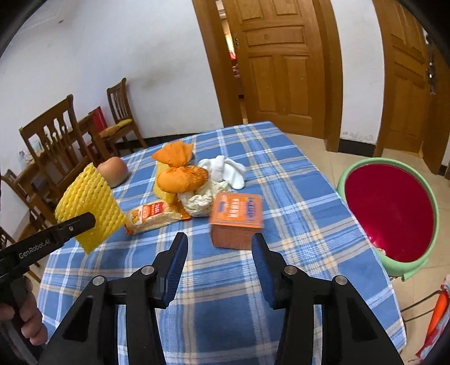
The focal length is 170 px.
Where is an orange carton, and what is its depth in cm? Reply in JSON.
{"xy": [236, 216], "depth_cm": 16.4}
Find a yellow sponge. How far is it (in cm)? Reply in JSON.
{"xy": [89, 193], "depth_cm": 15.6}
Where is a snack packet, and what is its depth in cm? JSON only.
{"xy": [155, 214], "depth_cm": 22.2}
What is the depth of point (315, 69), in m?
0.954
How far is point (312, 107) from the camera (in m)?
1.210
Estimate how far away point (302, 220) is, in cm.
19.1
